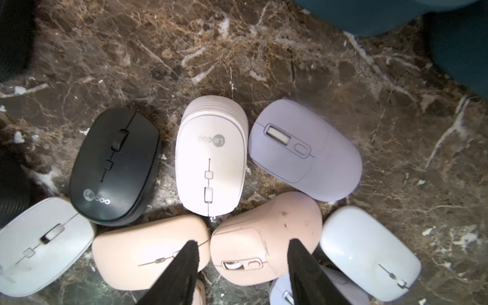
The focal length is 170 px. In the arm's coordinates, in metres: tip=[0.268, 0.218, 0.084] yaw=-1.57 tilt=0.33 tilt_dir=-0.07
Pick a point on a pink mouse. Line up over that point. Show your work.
Pink mouse: at (266, 226)
Going straight down, the gripper lands at: (241, 194)
Error right in the image ≈ 0.020 m
Error up in the image ≈ -0.015 m
Image right, in the arm's axes = (cos(yaw), sin(yaw)) = (cos(-1.57), sin(-1.57)) = (0.001, -1.000)
Image up, in the arm's axes = (-sin(yaw), cos(yaw)) = (1.000, 0.001)
Move = error right × image right + error up × image up = 0.020 × (0.001, -1.000) + (-0.015) × (1.000, 0.001) = (-0.015, -0.020) m
Target = tip + move = (0.268, 0.218) + (-0.015, -0.020) = (0.253, 0.198) m
Length of the move = √((-0.015)² + (-0.020)²) = 0.025 m
Lined up before the move (within 0.02 m)? 0.025 ≥ 0.02, so no
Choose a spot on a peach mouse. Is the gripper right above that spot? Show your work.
Peach mouse: at (148, 250)
Going straight down, the gripper lands at: (241, 194)
Error right in the image ≈ -0.086 m
Error up in the image ≈ -0.042 m
Image right, in the arm's axes = (cos(yaw), sin(yaw)) = (cos(-1.57), sin(-1.57)) = (0.001, -1.000)
Image up, in the arm's axes = (-sin(yaw), cos(yaw)) = (1.000, 0.001)
Move = error right × image right + error up × image up = -0.086 × (0.001, -1.000) + (-0.042) × (1.000, 0.001) = (-0.042, 0.086) m
Target = tip + move = (0.268, 0.218) + (-0.042, 0.086) = (0.226, 0.304) m
Length of the move = √((-0.042)² + 0.086²) = 0.096 m
Lined up (within 0.02 m)? 0.096 ≥ 0.02, so no
